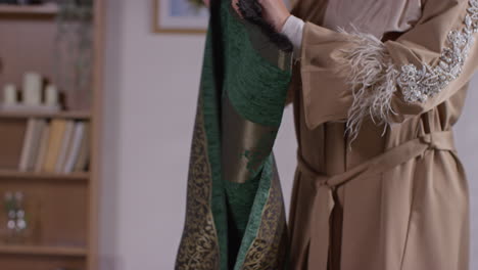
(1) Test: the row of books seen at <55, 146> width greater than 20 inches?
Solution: no
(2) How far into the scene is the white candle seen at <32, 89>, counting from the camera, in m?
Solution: 3.15 meters
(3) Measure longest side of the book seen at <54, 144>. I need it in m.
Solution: 0.21 meters
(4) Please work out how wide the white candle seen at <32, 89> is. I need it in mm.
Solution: 69 millimeters
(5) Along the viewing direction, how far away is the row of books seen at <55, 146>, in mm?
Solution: 3120 millimeters
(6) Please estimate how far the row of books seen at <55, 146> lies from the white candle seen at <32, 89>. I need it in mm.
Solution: 247 millimeters
